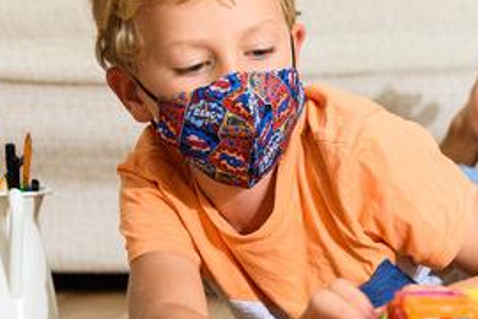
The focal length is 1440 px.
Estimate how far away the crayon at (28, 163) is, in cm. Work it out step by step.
Opposite edges: (28, 132), (26, 187)
Physical span ≈ 5.6 cm
Span in the image = √((28 - 26)² + (187 - 132)²) = 55 px
Depth = focal length × physical span / span in the image = 1440 × 5.6 / 55 = 146.6 cm
